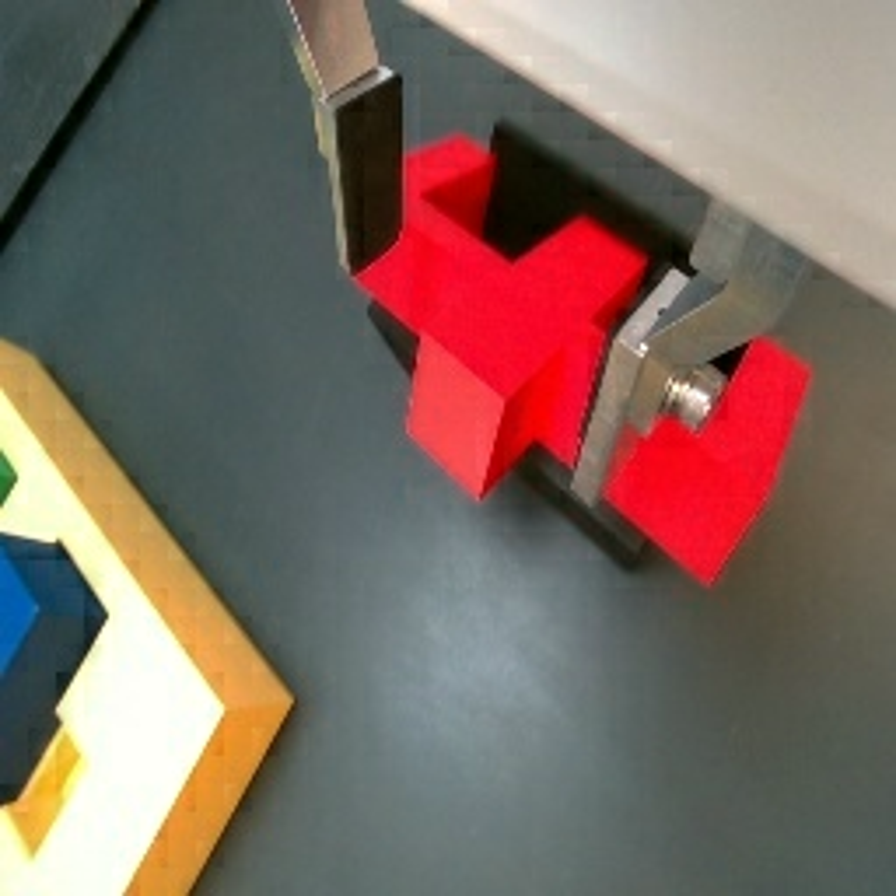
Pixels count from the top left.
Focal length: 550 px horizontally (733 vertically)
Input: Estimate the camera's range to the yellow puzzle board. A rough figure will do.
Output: Roughly 20 cm.
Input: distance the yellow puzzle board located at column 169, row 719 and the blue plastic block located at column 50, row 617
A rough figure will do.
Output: Roughly 5 cm.
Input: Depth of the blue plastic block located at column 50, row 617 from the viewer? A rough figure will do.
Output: Roughly 19 cm.
